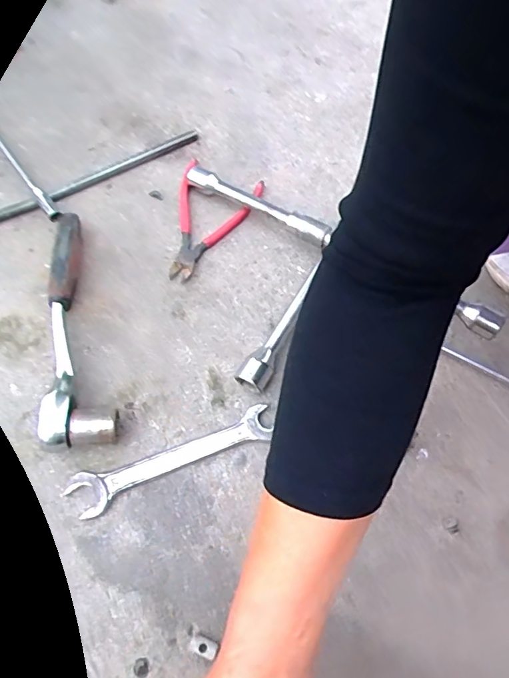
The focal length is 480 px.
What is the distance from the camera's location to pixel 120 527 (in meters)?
0.408

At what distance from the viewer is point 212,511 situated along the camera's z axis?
41.5 centimetres

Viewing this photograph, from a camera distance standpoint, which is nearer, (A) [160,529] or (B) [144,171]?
(A) [160,529]

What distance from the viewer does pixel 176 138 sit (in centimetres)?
55.7

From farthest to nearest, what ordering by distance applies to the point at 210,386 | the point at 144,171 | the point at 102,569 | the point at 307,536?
1. the point at 144,171
2. the point at 210,386
3. the point at 102,569
4. the point at 307,536

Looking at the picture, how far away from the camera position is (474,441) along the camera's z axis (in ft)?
1.466

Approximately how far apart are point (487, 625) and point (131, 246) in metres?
0.471

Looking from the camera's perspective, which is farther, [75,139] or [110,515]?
[75,139]

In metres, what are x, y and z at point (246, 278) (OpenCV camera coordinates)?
(-0.008, -0.063, 0.499)

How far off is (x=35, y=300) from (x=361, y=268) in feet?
1.193

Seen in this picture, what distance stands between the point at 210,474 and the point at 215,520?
3.8 cm

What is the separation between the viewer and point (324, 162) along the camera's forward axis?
55.4 cm

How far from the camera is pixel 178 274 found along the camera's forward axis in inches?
19.42

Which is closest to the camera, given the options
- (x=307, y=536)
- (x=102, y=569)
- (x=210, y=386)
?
(x=307, y=536)

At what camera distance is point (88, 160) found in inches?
21.47

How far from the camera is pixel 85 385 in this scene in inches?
17.66

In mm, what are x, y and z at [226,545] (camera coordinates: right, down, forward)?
(-23, 174, 406)

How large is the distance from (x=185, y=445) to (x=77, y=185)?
311mm

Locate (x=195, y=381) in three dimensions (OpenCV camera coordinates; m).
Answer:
(-0.056, 0.041, 0.457)

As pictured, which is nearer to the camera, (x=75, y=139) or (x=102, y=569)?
(x=102, y=569)

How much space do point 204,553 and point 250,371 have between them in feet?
0.518

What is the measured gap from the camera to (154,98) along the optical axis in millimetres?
584

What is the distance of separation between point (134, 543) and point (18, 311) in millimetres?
251
